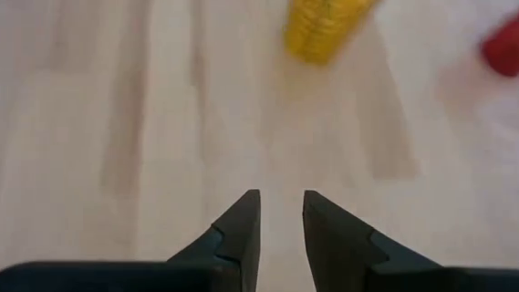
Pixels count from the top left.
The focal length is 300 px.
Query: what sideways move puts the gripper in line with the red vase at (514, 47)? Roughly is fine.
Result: Right: 10 in
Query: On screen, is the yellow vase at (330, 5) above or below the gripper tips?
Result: Above
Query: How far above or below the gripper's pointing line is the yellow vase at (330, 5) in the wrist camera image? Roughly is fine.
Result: Up: 3 in
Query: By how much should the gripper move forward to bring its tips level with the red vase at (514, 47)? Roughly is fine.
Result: Approx. 9 in
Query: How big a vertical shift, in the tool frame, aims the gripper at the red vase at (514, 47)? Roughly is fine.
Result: Up: 2 in
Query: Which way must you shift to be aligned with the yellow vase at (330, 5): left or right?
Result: Right
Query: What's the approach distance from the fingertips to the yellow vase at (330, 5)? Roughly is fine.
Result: Approx. 6 in
